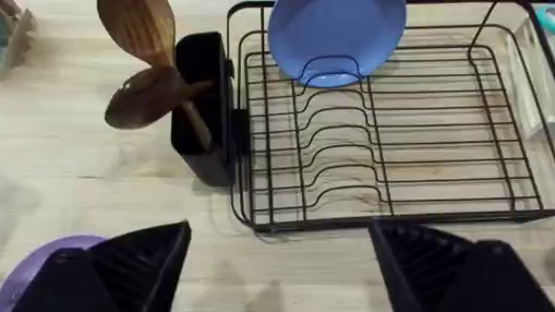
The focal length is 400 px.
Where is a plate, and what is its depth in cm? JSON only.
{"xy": [333, 36], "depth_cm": 52.7}
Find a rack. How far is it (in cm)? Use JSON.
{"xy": [401, 146], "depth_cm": 54.0}
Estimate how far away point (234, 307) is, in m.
0.461
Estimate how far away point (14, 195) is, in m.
0.508
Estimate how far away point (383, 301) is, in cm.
46.5
